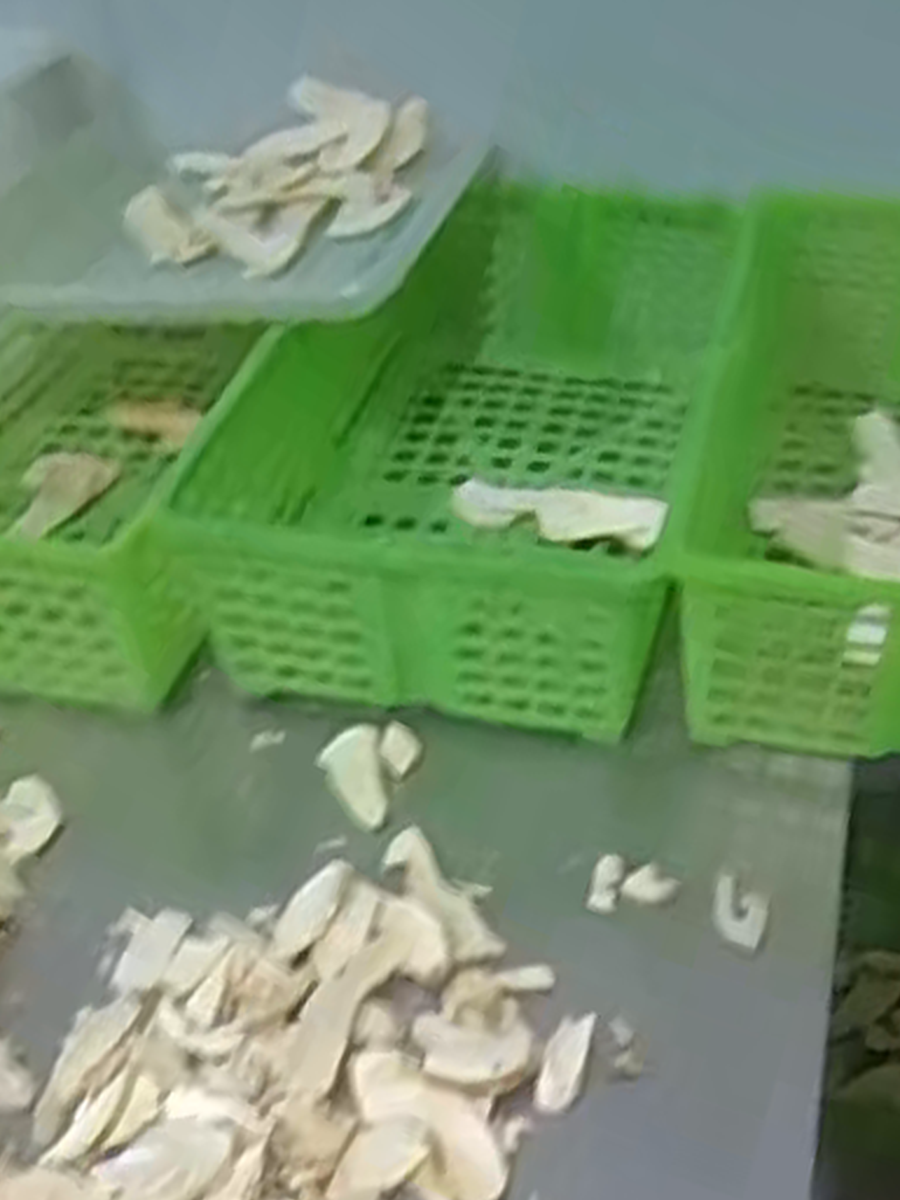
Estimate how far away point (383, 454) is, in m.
0.656
